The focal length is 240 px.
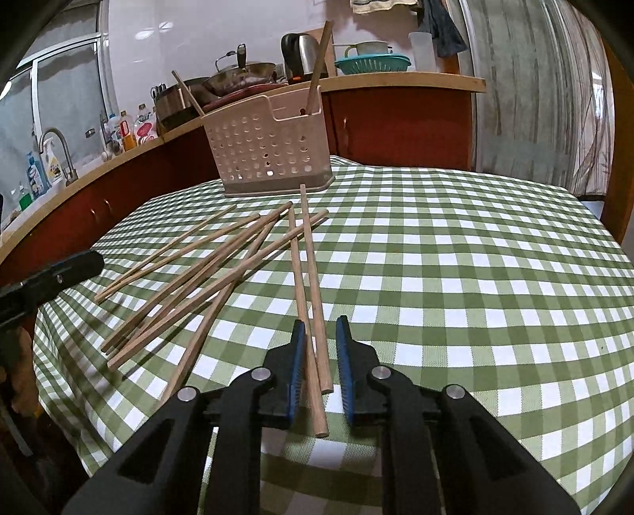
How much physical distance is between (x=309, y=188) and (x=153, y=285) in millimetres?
231

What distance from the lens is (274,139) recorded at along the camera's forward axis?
28.4cm

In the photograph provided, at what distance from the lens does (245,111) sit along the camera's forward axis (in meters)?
0.264

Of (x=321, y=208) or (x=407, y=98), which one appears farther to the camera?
(x=407, y=98)

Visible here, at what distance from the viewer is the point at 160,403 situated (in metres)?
0.108

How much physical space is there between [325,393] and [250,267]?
0.412 feet

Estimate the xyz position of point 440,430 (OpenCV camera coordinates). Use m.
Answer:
(0.037, 0.050, 0.055)

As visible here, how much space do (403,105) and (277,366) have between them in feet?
2.096

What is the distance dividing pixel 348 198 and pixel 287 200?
0.082 metres

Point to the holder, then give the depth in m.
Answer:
(269,151), 0.298 m

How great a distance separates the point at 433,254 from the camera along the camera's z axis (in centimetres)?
18.0

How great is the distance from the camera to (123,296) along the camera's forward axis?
0.670 feet

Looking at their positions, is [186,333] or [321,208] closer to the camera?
[186,333]

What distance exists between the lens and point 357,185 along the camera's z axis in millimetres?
317

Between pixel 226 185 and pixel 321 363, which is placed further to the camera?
pixel 226 185

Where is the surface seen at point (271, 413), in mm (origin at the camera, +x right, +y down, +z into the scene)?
(-14, 43, 62)

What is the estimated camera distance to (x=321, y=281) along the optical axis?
17.8cm

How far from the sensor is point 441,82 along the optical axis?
39.4 centimetres
